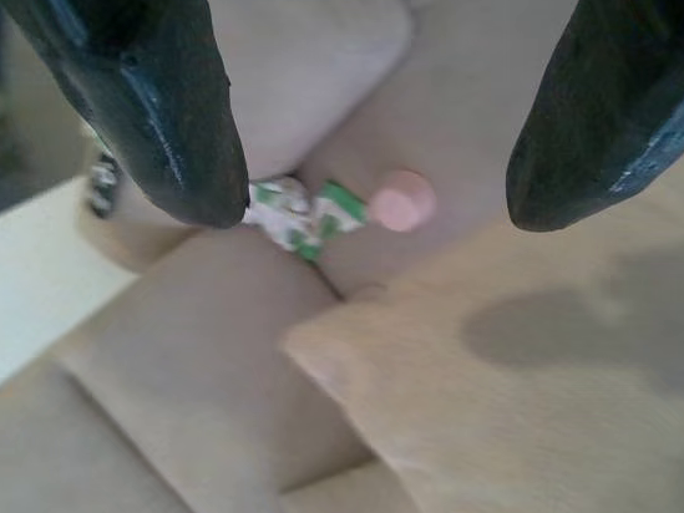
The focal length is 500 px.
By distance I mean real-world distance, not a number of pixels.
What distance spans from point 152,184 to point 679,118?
7.4cm

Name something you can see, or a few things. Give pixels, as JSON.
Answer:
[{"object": "pillow", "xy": [556, 371]}]

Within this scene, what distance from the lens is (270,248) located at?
2.805 ft

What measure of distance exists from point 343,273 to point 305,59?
428mm

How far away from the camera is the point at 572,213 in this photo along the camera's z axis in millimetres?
88

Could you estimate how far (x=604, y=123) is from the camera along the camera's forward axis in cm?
7.1

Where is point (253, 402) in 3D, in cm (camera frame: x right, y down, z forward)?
(-14.7, 24.6, 82.7)

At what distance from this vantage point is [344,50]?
49.5 centimetres

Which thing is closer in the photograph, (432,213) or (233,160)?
(233,160)

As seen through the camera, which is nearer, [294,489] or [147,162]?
[147,162]

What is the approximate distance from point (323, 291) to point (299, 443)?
26.3 cm

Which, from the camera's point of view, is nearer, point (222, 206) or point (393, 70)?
point (222, 206)

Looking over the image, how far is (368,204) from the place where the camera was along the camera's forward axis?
2.411ft

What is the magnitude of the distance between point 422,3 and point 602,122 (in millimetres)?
543

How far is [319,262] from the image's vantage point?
875mm

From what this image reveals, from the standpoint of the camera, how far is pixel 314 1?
0.465m

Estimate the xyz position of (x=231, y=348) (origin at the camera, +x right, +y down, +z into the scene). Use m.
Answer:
(-0.184, 0.154, 0.827)

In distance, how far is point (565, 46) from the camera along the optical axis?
0.087 meters
